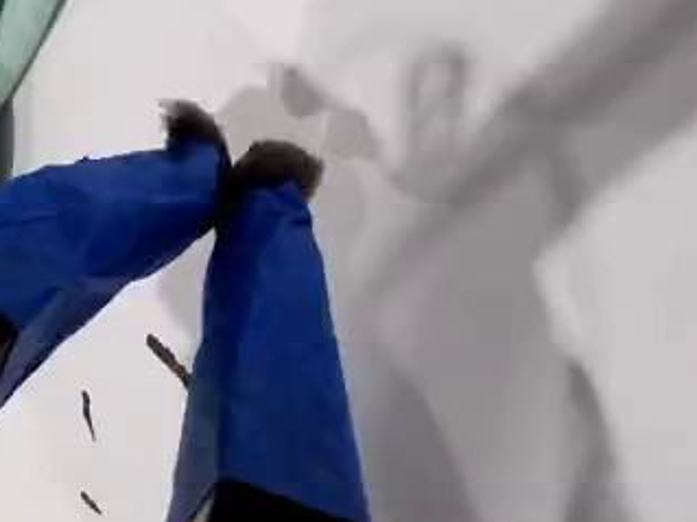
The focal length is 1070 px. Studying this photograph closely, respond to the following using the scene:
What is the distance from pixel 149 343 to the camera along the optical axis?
22.1 cm

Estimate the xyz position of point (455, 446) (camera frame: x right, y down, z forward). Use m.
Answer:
(0.018, 0.032, 0.188)

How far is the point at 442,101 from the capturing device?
183 millimetres

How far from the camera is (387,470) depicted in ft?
0.641

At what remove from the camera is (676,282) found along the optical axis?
0.168 metres

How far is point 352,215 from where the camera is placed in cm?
19.4

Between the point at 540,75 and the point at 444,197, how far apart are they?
2.5cm

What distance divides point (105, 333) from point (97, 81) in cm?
5.4

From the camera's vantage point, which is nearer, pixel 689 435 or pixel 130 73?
pixel 689 435

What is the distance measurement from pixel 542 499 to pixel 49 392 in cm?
11.5

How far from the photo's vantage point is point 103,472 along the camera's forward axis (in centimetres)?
23.1

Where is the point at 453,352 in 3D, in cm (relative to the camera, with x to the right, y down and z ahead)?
(1.8, 1.6, 18.7)

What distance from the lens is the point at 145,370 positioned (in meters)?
0.223

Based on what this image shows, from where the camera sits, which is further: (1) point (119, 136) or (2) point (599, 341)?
(1) point (119, 136)

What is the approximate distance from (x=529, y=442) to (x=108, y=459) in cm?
9.6

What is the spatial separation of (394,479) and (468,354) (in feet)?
0.092

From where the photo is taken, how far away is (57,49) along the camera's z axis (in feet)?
0.742

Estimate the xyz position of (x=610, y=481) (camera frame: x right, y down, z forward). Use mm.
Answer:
(41, 35, 176)

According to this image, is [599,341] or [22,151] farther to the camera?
[22,151]

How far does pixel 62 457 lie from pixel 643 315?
5.25 inches

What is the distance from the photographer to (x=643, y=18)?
167 millimetres
